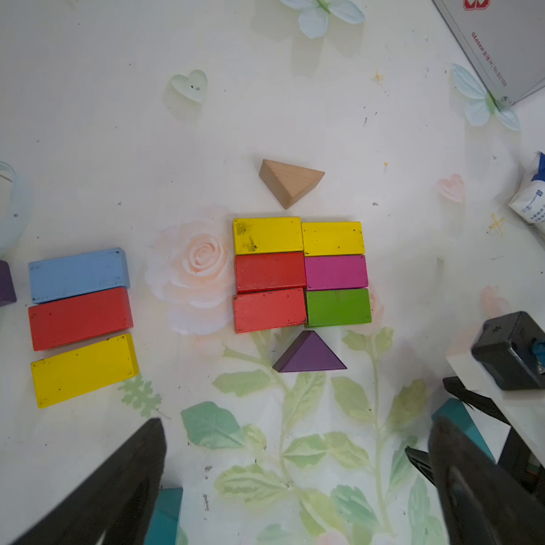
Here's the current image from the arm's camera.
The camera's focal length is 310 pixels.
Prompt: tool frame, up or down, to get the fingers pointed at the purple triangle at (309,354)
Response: down

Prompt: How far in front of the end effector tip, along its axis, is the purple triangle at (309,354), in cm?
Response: 12.6cm

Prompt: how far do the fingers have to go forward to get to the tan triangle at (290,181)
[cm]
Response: 21.1cm

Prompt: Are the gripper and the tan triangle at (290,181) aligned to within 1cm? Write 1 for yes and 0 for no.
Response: 0

